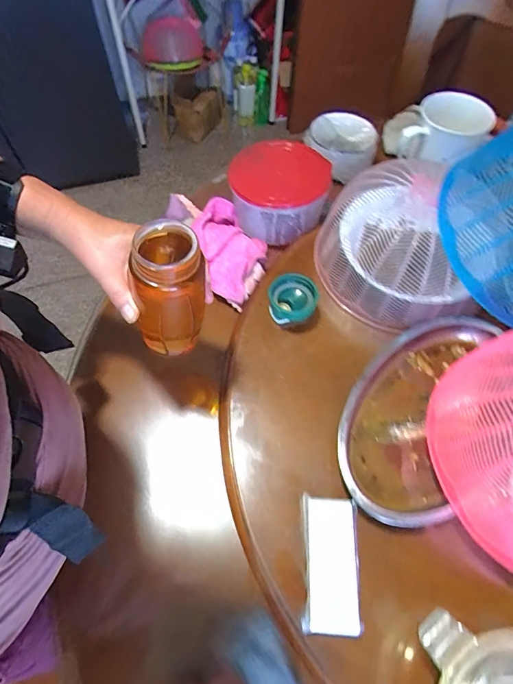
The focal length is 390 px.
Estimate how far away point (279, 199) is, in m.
0.57
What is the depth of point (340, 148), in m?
0.66
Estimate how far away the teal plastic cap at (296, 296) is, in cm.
50.6
